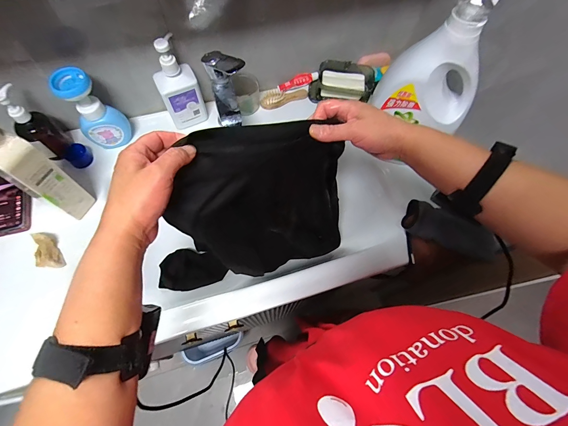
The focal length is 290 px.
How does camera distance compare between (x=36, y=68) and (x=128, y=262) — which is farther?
(x=36, y=68)

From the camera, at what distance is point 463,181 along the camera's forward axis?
0.328 metres

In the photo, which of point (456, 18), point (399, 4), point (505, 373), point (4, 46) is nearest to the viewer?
point (505, 373)

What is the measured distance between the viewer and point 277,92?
2.392 ft

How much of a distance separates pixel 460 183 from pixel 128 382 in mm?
389

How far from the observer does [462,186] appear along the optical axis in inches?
13.06

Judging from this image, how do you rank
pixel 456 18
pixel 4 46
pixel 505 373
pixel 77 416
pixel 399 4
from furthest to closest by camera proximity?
pixel 399 4, pixel 4 46, pixel 456 18, pixel 77 416, pixel 505 373

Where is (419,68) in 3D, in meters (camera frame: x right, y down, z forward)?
(0.226, -0.240, 0.482)

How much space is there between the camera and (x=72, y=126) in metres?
0.655

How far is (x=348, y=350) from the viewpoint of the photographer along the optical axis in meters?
0.250

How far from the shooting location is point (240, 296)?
0.573m

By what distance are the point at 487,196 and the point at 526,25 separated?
0.419 meters

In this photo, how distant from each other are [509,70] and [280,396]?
0.706m

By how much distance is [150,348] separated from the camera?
30.9cm

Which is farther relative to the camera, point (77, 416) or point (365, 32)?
point (365, 32)

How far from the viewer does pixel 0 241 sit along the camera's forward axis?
1.889ft

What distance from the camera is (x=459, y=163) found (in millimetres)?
322

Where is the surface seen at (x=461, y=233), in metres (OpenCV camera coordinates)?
(0.342, 0.040, 0.558)

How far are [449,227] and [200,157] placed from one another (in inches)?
19.30

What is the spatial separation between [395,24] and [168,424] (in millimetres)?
1543

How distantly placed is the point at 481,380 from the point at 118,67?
2.525 ft

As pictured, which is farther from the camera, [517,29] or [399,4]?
[399,4]

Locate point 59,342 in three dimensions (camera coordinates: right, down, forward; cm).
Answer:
(-17.5, 10.1, 22.6)
